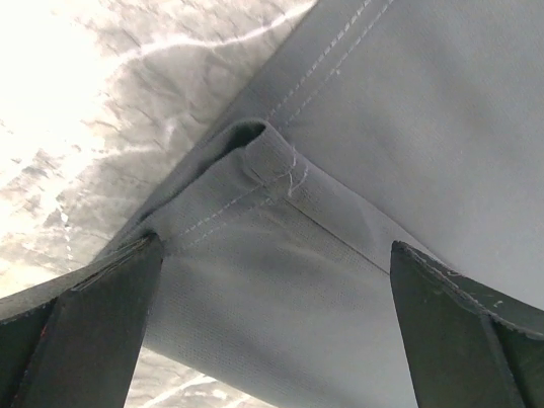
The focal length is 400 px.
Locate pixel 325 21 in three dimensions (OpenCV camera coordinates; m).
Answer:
(0.018, -0.061, 0.130)

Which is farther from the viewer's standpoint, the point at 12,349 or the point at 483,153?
the point at 483,153

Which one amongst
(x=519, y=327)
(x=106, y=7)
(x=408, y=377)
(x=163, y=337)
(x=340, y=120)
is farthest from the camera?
(x=408, y=377)

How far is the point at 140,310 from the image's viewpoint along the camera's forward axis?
131mm

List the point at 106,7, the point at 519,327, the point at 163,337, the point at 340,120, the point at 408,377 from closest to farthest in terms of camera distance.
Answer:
the point at 519,327 → the point at 106,7 → the point at 340,120 → the point at 163,337 → the point at 408,377

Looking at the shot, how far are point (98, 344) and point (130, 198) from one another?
5.9cm

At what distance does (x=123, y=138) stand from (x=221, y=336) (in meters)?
0.099

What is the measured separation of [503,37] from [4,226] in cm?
19.5

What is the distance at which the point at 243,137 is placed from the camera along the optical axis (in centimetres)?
14.2

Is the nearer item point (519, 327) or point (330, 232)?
point (519, 327)

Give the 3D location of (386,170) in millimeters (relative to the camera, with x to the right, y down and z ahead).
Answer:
(47, -14, 160)

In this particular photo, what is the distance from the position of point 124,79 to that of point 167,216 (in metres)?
0.050

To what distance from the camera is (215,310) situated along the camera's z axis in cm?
17.6

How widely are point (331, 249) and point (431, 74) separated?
0.080 metres

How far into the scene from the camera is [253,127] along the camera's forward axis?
0.462 feet

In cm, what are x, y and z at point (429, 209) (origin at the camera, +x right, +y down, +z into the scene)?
(7.0, 0.2, 17.3)

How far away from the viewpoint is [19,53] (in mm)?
121

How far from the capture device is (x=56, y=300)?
88 mm

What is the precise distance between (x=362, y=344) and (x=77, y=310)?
15.1 cm

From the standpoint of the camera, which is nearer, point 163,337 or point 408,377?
point 163,337

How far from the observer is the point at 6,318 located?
0.249 feet

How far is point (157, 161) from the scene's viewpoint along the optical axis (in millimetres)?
143

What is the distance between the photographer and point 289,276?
0.175 meters
